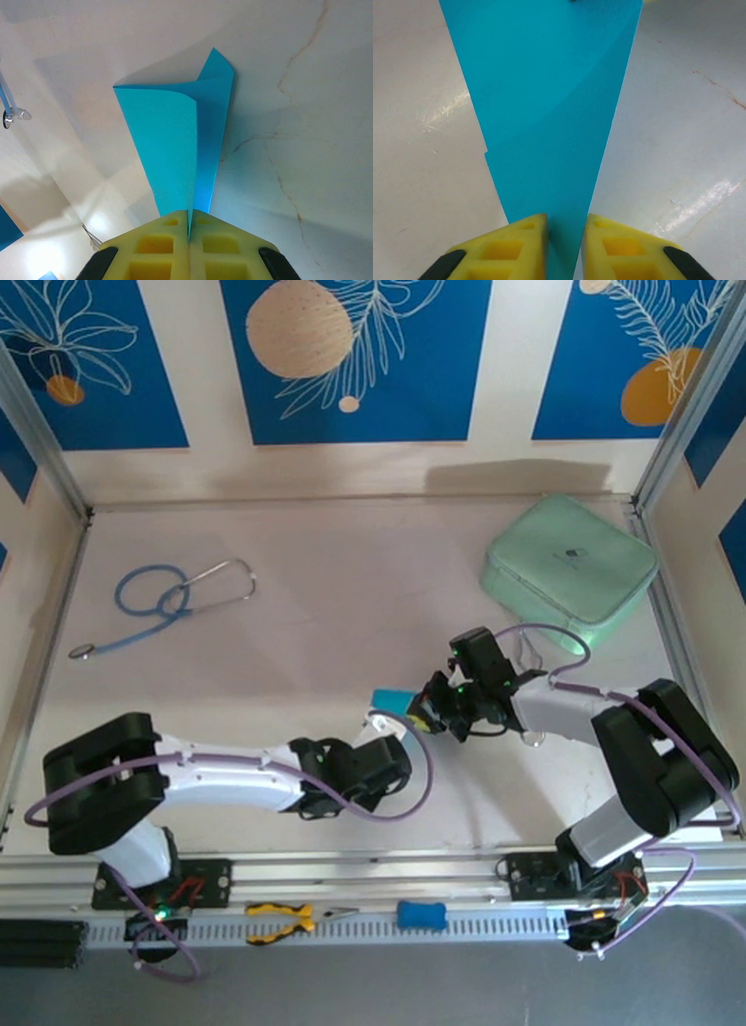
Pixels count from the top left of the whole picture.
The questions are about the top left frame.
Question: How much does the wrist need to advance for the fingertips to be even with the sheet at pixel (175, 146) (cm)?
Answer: 2.8 centimeters

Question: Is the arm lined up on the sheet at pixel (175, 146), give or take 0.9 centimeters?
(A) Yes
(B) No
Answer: (B) No

